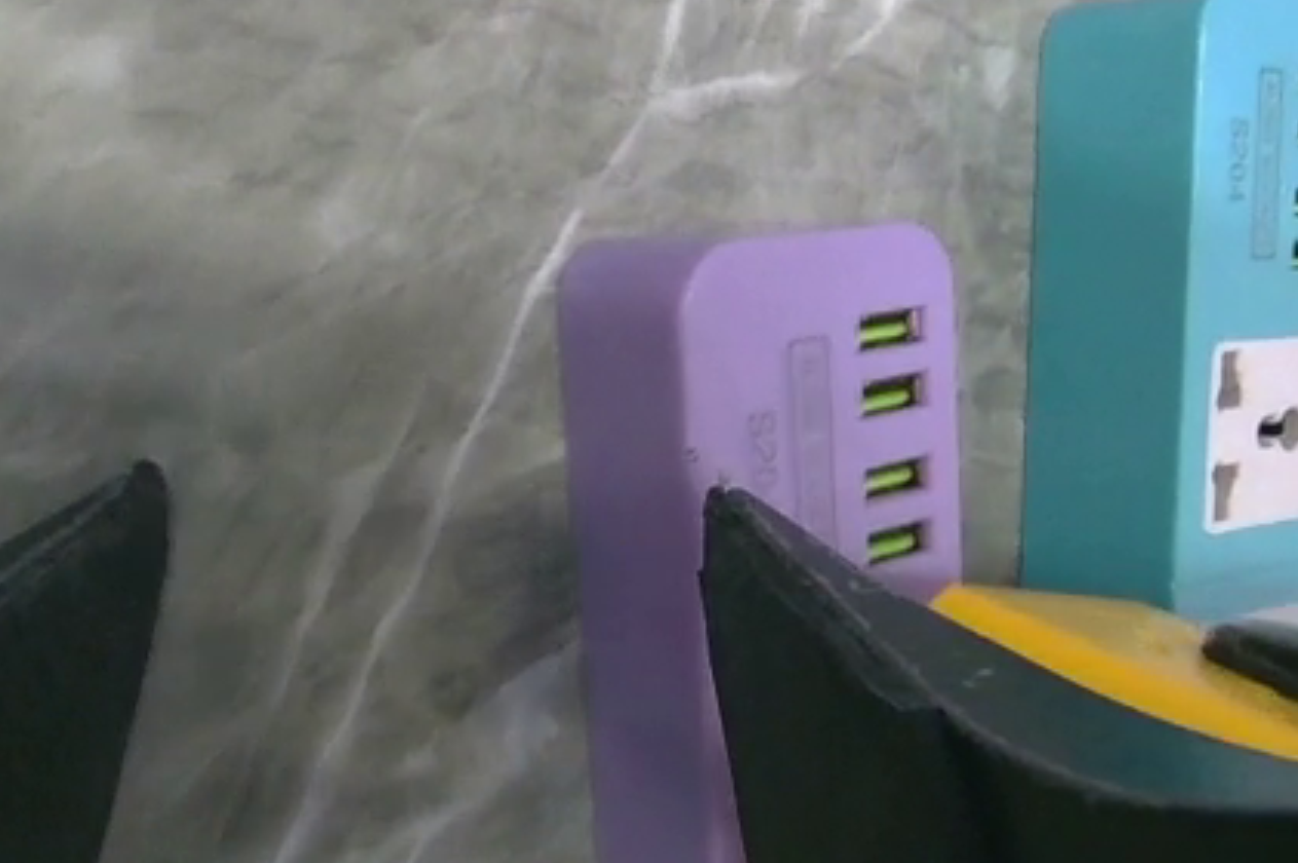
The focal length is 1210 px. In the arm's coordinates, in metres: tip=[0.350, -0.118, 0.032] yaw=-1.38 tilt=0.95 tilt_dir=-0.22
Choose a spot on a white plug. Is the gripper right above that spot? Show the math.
White plug: pixel (1262, 457)
Where the gripper would land: (366, 478)
Offset right in the picture ≈ 0.159 m
Offset up in the picture ≈ -0.001 m
Picture right, in the arm's axes = (cos(yaw), sin(yaw)) = (cos(-1.38), sin(-1.38)) = (0.190, -0.982)
Picture up, in the arm's axes = (-sin(yaw), cos(yaw)) = (0.982, 0.190)
Move = offset right × picture right + offset up × picture up = 0.159 × (0.190, -0.982) + (-0.001) × (0.982, 0.190) = (0.029, -0.156) m
New position = tip + move = (0.350, -0.118) + (0.029, -0.156) = (0.379, -0.274) m
Distance to move = √(0.029² + (-0.156)²) = 0.159 m
Lined up (within 0.02 m)? 0.159 ≥ 0.02, so no
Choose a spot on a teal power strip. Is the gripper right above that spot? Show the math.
Teal power strip: pixel (1200, 109)
Where the gripper would land: (366, 478)
Offset right in the picture ≈ 0.133 m
Offset up in the picture ≈ 0.058 m
Picture right, in the arm's axes = (cos(yaw), sin(yaw)) = (cos(-1.38), sin(-1.38)) = (0.190, -0.982)
Picture up, in the arm's axes = (-sin(yaw), cos(yaw)) = (0.982, 0.190)
Move = offset right × picture right + offset up × picture up = 0.133 × (0.190, -0.982) + 0.058 × (0.982, 0.190) = (0.082, -0.120) m
New position = tip + move = (0.350, -0.118) + (0.082, -0.120) = (0.432, -0.238) m
Distance to move = √(0.082² + (-0.120)²) = 0.145 m
Lined up (within 0.02 m)? 0.145 ≥ 0.02, so no
